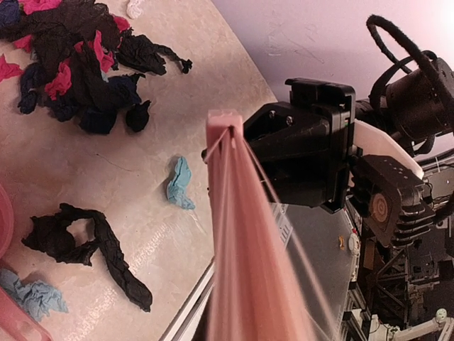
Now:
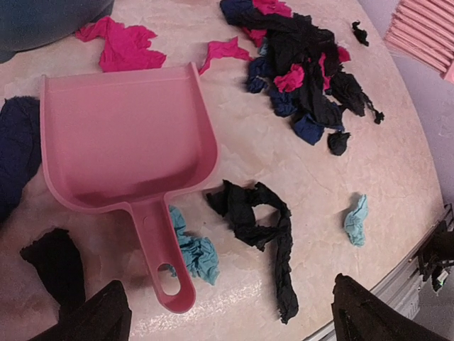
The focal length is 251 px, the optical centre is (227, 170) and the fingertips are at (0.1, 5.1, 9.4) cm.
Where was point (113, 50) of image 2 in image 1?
out of view
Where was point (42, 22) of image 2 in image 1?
out of view
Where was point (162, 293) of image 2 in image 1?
out of view
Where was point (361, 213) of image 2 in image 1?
[181, 179]
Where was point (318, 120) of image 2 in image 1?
[101, 109]
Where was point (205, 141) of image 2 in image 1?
out of view
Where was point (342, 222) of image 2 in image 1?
[165, 195]
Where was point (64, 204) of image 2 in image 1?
out of view
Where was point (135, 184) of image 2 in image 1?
out of view
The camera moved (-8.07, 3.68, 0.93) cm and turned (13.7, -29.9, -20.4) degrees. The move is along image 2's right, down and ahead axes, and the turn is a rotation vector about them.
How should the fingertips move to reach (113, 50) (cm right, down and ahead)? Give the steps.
Match in image 1: out of view, so can't triangulate
Depth ≈ 19.9 cm
Right of the camera ≈ -10.6 cm
Down from the camera ≈ -11.2 cm
From the fingertips = (right, down, depth) − fingertips = (-10.6, -11.2, 19.9) − (0.1, 5.1, 9.4) = (-10.7, -16.3, 10.5) cm
Between the fingers? no
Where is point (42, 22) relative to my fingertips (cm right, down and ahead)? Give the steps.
Match in image 1: out of view, so can't triangulate
Depth ≈ 13.8 cm
Right of the camera ≈ -14.9 cm
Down from the camera ≈ -11.9 cm
From the fingertips = (right, down, depth) − fingertips = (-14.9, -11.9, 13.8) − (0.1, 5.1, 9.4) = (-15.0, -17.0, 4.4) cm
Between the fingers? no
